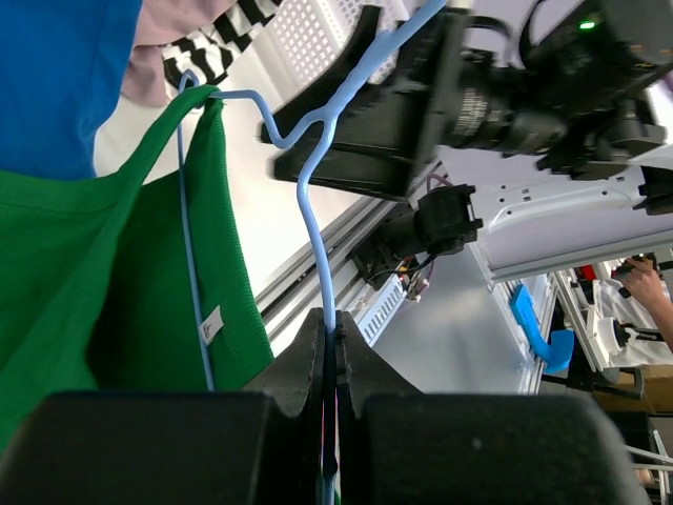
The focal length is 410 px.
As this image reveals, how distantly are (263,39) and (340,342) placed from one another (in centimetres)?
56.0

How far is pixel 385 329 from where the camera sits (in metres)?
0.594

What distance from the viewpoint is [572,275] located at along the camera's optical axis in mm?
1330

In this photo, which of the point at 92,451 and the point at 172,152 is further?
the point at 172,152

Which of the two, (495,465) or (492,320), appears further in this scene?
(492,320)

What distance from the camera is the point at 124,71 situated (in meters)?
0.336

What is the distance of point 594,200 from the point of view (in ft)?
1.630

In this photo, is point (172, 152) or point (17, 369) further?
point (172, 152)

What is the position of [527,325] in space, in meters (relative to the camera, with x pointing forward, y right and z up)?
(0.973, 0.451, -0.165)

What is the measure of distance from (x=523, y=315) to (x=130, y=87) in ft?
2.980

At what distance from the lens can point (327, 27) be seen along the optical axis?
1.591 feet

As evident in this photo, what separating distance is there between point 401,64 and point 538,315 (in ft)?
3.370

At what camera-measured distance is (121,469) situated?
1.17 inches

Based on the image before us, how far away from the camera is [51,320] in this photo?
0.245 meters

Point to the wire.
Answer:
(305, 200)

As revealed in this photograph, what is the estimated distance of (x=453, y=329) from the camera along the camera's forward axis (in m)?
0.738

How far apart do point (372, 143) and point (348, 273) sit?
1.129ft

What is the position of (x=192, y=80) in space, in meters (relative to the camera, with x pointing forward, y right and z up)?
(0.420, -0.150, 0.182)
